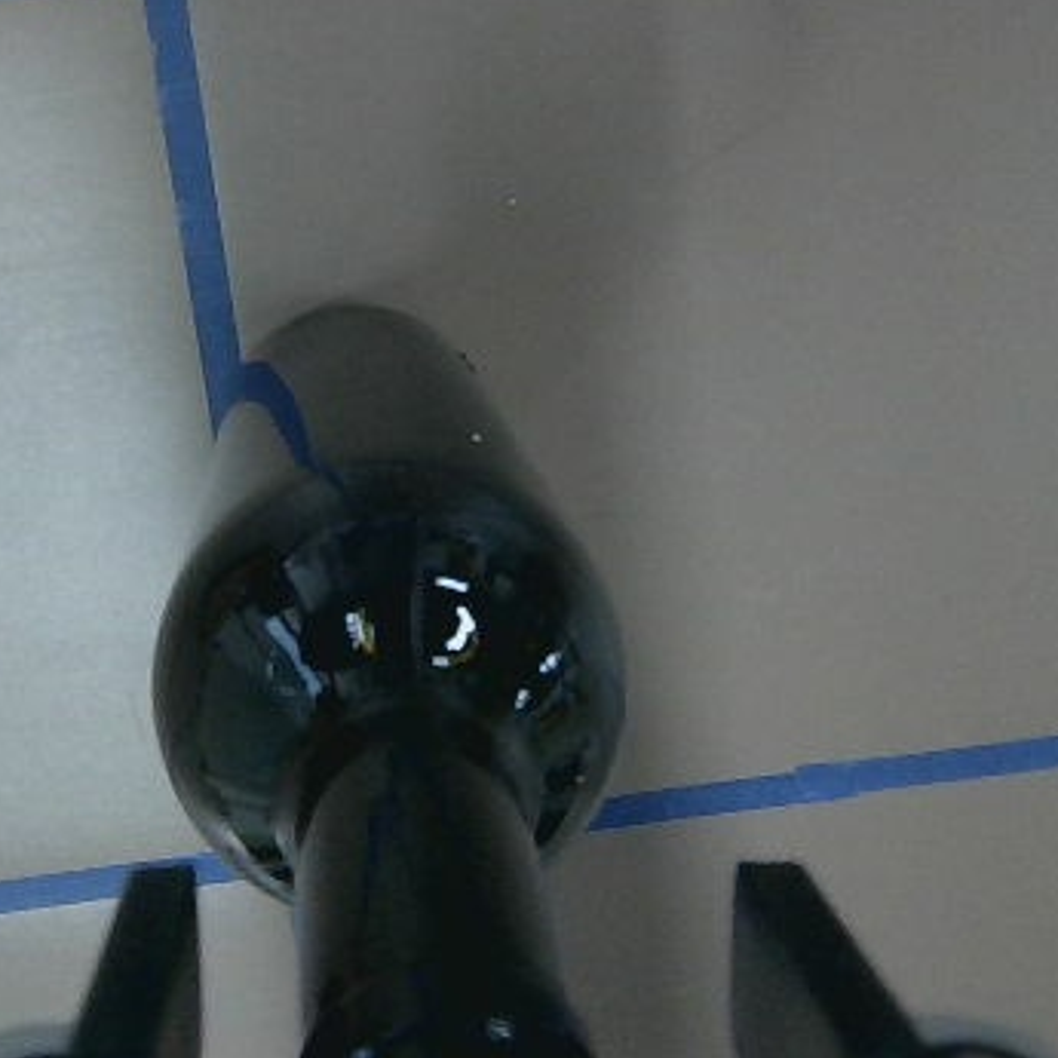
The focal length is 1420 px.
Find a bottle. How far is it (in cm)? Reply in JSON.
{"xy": [387, 682], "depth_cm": 18.5}
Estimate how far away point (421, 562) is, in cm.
19.6
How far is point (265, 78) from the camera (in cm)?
33.6
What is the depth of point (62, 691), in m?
0.376
